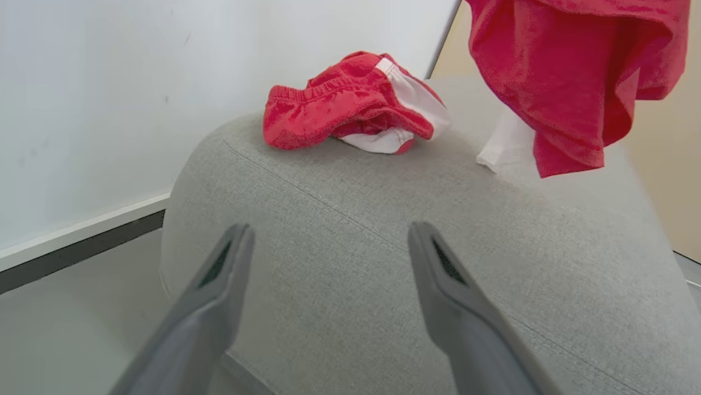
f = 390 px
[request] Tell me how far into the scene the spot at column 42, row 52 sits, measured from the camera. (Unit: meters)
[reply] 0.404
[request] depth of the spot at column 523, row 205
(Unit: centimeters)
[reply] 38.6
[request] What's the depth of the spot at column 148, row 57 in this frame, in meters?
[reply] 0.524
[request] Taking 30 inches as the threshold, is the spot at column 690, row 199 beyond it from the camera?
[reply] Yep.
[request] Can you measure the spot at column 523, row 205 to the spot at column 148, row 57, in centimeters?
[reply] 51.8
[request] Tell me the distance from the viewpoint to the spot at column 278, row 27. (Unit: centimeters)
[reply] 72.1
